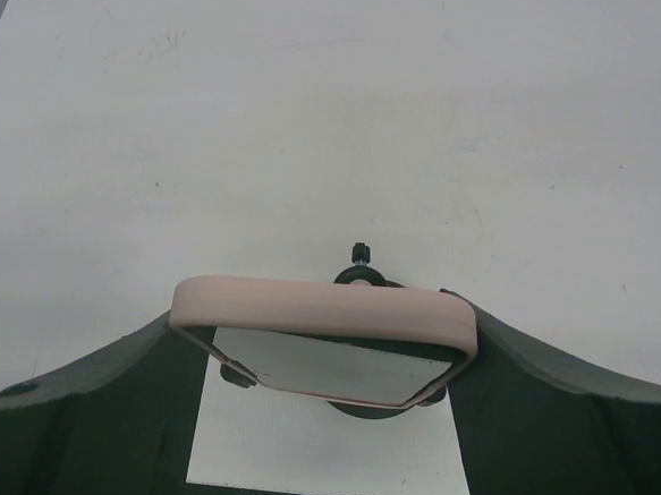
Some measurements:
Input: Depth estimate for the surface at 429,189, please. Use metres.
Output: around 0.408 m
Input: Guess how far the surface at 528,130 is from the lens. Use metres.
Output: around 0.414 m
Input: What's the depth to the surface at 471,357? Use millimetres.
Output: around 109 mm
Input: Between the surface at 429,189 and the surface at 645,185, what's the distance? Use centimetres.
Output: around 18.3 cm
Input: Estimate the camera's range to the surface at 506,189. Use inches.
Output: around 15.6 in
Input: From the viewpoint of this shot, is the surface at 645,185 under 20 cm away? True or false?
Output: false
